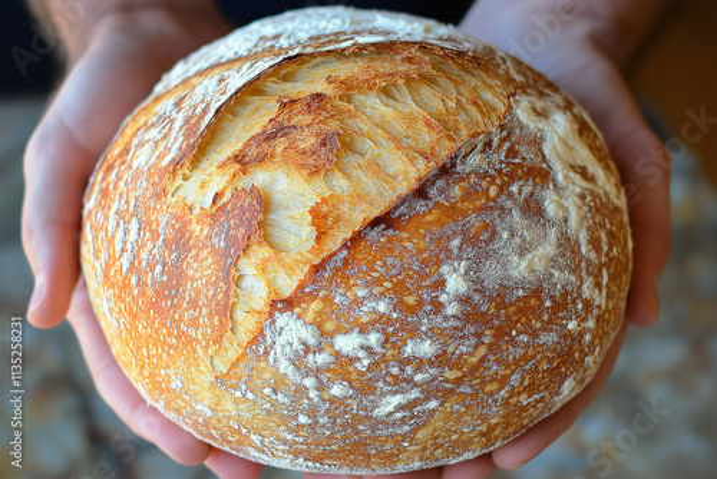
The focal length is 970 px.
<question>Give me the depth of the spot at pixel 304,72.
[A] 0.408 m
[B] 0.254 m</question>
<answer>[A] 0.408 m</answer>
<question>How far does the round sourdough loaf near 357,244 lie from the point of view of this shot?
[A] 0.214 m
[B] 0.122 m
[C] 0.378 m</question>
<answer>[C] 0.378 m</answer>
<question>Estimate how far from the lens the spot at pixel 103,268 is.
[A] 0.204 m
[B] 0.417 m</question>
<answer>[B] 0.417 m</answer>
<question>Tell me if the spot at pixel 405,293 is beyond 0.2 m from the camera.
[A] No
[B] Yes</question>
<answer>[B] Yes</answer>
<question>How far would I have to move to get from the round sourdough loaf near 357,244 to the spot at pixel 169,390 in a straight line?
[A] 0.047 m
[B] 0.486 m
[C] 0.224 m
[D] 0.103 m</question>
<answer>[D] 0.103 m</answer>
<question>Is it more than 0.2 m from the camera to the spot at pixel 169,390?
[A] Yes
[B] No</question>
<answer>[A] Yes</answer>
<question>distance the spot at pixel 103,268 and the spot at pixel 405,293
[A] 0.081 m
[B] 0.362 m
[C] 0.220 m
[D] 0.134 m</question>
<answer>[D] 0.134 m</answer>
